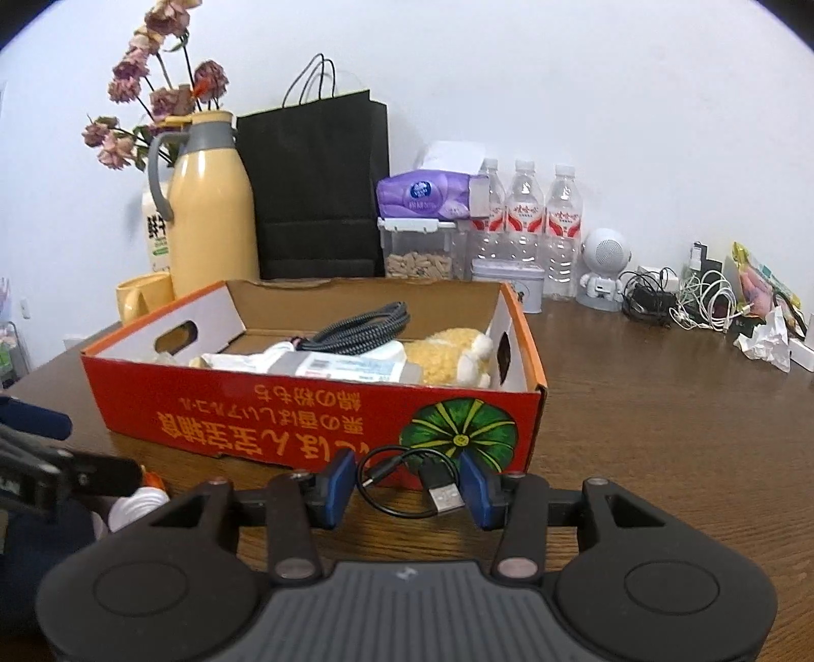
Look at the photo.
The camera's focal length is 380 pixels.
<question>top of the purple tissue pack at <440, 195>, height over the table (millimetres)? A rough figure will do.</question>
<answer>181</answer>
